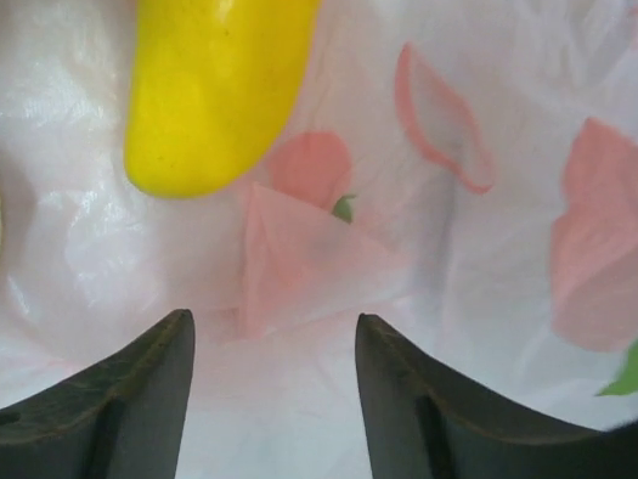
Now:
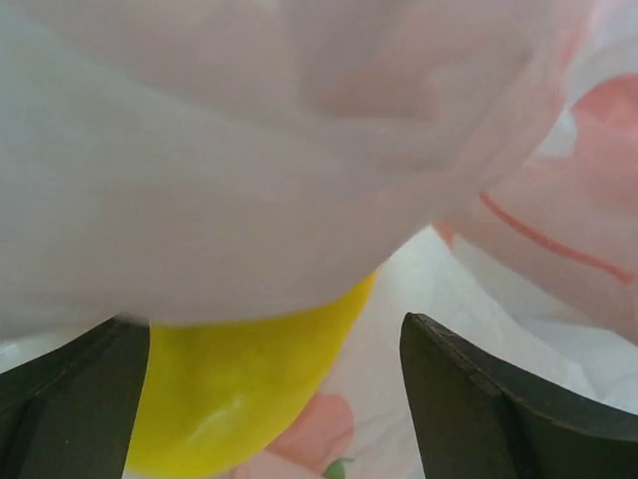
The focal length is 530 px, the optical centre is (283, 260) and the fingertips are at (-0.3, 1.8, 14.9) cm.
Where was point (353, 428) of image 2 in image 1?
[350, 164]
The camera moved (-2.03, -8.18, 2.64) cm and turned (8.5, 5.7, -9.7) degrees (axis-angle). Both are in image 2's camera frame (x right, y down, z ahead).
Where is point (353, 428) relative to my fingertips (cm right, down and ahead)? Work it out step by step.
Match in image 1: (350, 164)
Lens distortion: small
With the camera's turn undone = (350, 164) rotated by (-8.5, -5.7, 9.7) degrees = (305, 252)
Disparity in y = 252 - 428 = -176 px
Pixels from centre = 252 - 260 = -8 px
Depth = (focal length * move down - pixels from centre * move ahead) / disparity = (530 * (-8.18) - (-8) * 2.64) / (-176) = (-4335.4 - (-21.12)) / (-176) = -4314.28 / (-176) = 24.5 cm
Right of the camera = (x - centre x) * depth / focal length = (353 - 283) * 24.5 / 530 = 3.2 cm
Down from the camera = (y - centre y) * depth / focal length = (428 - 260) * 24.5 / 530 = 7.8 cm
From the fingertips = (right, down, depth) - fingertips = (3.2, 7.8, 24.5) - (-0.3, 1.8, 14.9) = (3.5, 6.0, 9.6) cm
Between the fingers? no
